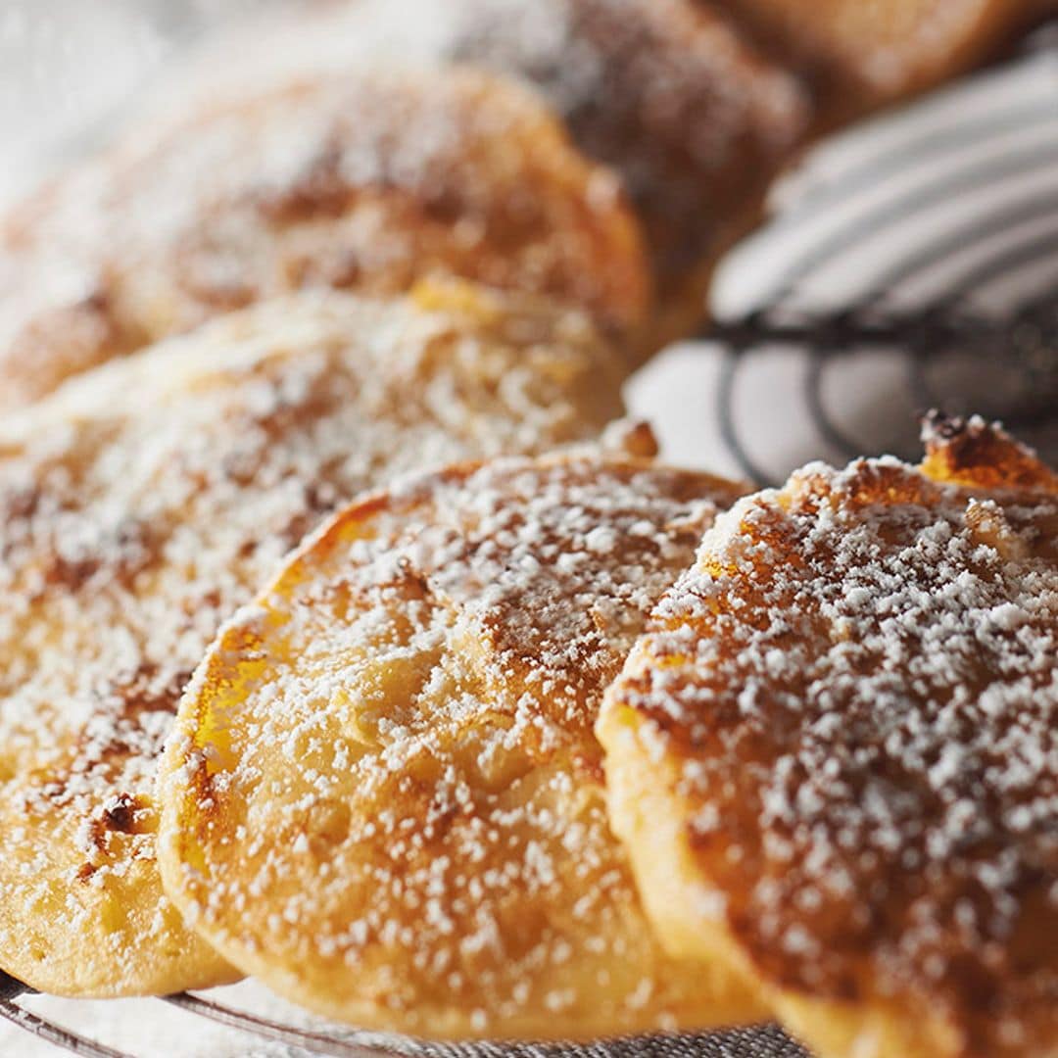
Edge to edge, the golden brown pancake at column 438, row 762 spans 7.6 centimeters.
